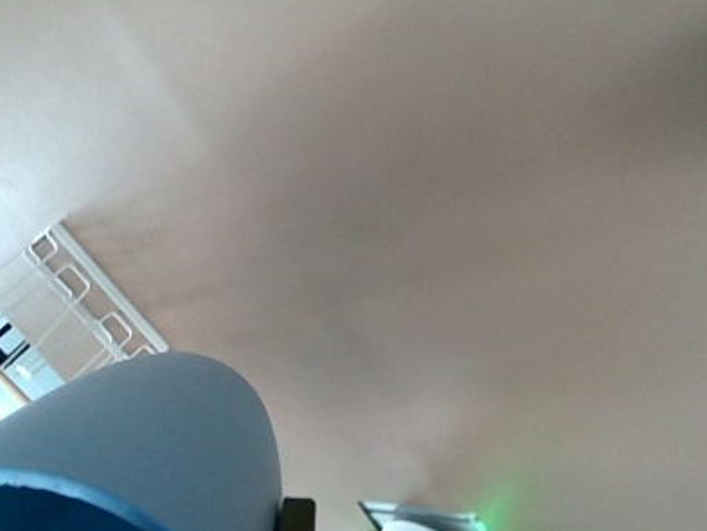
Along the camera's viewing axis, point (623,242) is 19.1 in out.
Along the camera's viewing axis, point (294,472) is 38.8 in out.
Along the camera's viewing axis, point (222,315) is 32.3 in out.
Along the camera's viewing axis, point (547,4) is 16.3 in out.
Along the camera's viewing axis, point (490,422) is 26.8 in out.
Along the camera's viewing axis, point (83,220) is 33.4 in out.
